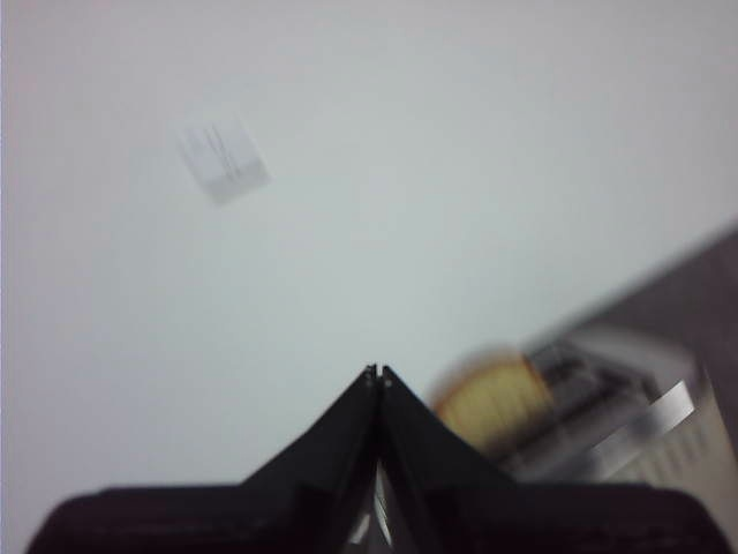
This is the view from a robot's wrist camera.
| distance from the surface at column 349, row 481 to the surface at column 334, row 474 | 6 millimeters. |
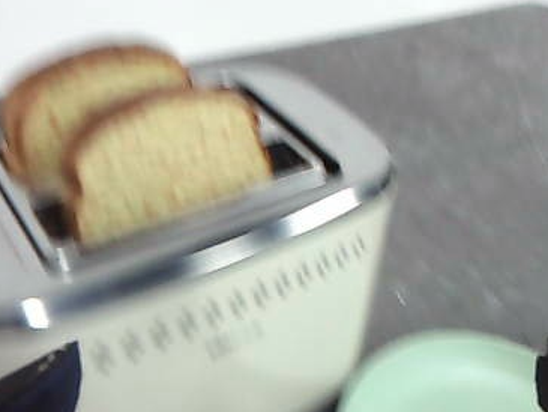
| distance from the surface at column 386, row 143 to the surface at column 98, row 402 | 509 millimeters. |
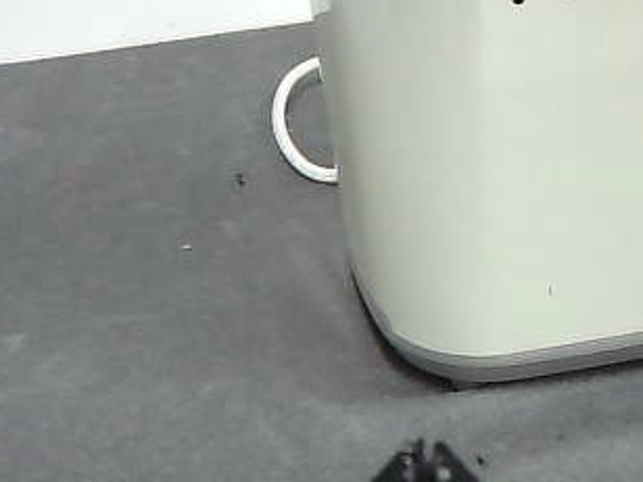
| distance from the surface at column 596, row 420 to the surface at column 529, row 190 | 89 millimeters. |
